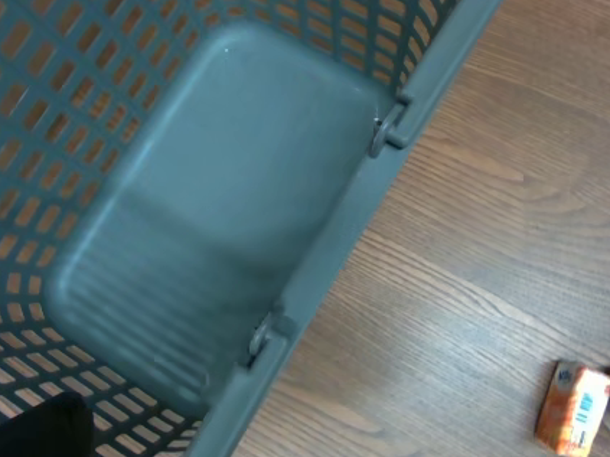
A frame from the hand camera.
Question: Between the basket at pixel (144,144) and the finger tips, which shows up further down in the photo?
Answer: The finger tips

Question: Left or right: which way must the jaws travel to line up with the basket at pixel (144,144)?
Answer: Left

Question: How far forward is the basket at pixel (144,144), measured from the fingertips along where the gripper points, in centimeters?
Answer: 39.3 centimeters

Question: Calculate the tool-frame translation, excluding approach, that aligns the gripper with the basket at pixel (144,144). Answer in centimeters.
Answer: Left by 19.5 centimeters / down by 3.5 centimeters

